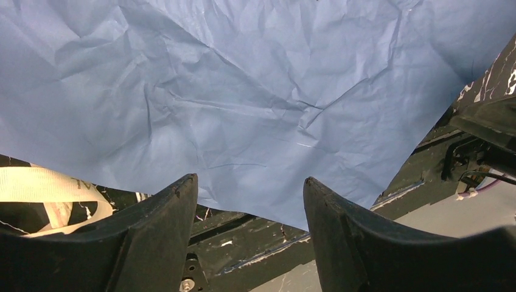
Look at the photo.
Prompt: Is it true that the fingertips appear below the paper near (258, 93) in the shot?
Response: Yes.

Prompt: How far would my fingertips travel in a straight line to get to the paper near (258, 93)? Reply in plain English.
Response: The paper near (258, 93) is 115mm away.

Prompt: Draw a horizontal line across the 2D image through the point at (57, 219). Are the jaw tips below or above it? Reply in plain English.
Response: In the 2D image, the jaw tips are above the point at (57, 219).

